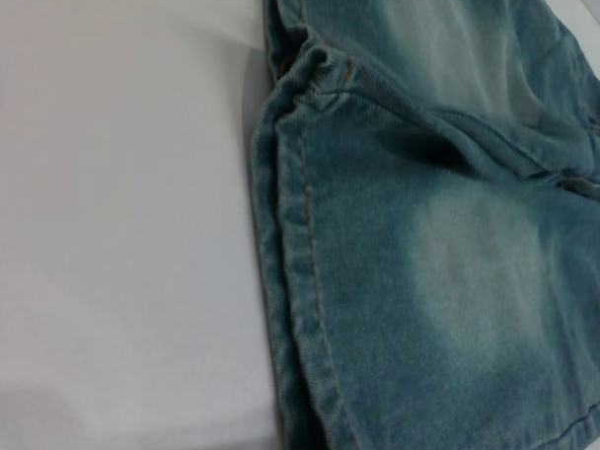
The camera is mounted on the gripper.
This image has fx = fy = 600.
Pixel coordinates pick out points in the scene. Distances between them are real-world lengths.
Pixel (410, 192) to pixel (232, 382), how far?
4.9 inches or so.
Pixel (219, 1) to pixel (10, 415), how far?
5.2 inches or so.
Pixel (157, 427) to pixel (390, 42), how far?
7.6 inches or so.
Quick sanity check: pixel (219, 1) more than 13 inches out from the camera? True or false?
false
